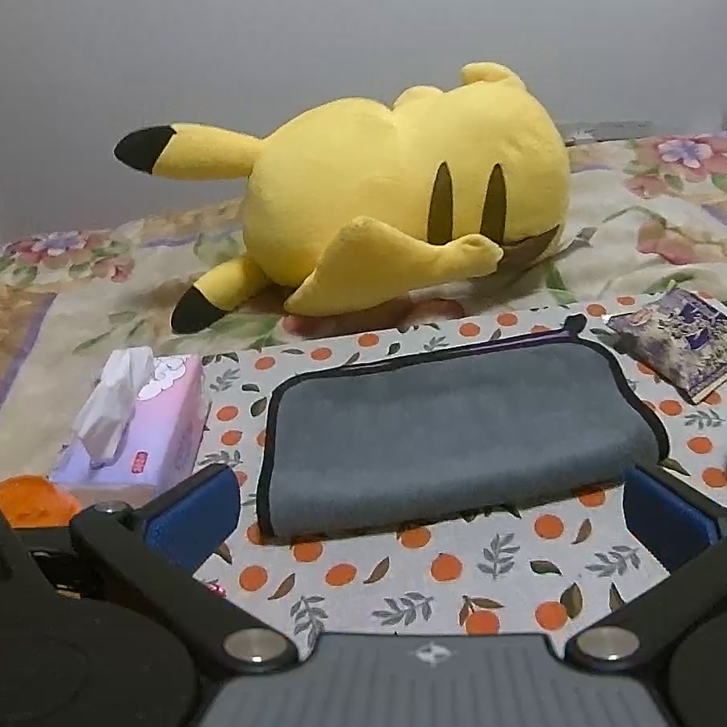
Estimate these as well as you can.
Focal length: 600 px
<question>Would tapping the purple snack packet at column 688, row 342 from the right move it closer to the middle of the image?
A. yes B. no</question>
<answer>A</answer>
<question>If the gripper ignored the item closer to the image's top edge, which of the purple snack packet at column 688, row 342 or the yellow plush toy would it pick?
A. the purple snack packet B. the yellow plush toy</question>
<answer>A</answer>
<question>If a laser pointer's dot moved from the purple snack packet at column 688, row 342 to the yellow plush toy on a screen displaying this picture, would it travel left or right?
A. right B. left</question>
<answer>B</answer>
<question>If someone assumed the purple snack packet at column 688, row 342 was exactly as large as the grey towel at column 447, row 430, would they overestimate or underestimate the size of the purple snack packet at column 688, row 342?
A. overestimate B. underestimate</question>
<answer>A</answer>
